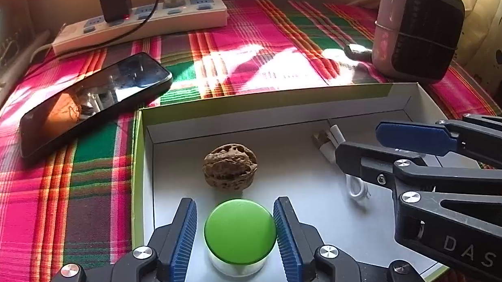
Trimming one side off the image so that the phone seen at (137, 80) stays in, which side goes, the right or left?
Right

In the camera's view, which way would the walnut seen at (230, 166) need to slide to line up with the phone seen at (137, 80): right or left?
Left

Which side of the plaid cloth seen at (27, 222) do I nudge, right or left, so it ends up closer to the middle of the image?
Left

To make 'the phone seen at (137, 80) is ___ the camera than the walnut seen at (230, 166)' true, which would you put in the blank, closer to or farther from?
Farther from

